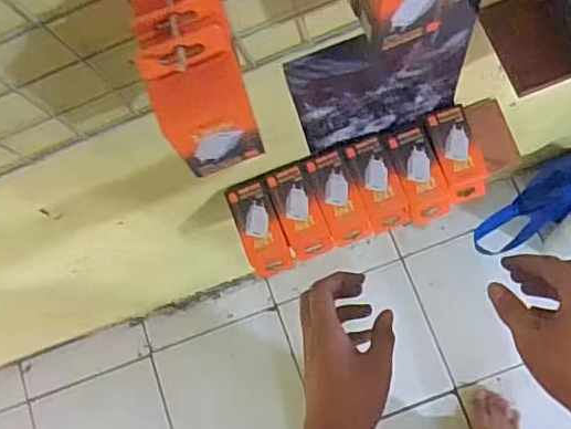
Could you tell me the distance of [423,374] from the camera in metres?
1.321

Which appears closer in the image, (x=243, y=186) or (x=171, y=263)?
(x=243, y=186)

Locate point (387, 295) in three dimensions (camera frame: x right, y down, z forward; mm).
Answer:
(224, 179, 1373)

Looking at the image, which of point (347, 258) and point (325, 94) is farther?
point (347, 258)

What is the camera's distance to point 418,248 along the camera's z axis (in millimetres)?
1388

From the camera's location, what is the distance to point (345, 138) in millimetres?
819

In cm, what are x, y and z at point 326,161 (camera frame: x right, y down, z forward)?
(5.5, -7.1, 84.2)

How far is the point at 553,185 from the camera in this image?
1211 mm

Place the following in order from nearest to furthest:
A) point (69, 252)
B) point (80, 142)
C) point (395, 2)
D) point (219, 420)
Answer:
point (395, 2)
point (80, 142)
point (69, 252)
point (219, 420)

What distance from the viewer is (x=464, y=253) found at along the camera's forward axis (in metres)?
1.342

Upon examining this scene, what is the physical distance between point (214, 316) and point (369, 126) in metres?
0.713

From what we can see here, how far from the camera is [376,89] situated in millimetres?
721

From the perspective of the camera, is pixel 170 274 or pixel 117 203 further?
pixel 170 274

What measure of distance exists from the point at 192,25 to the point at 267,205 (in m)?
0.457

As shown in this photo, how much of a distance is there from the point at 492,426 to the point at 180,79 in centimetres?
110.7

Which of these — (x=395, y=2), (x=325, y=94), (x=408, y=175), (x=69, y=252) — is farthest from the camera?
(x=69, y=252)

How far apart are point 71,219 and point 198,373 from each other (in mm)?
700

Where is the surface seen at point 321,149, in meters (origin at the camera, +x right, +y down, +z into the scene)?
(0.049, -0.086, 0.833)

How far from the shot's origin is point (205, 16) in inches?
15.72

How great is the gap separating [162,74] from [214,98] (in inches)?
1.60

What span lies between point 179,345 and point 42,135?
878 millimetres

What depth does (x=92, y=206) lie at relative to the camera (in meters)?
0.752

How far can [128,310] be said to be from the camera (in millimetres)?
1368
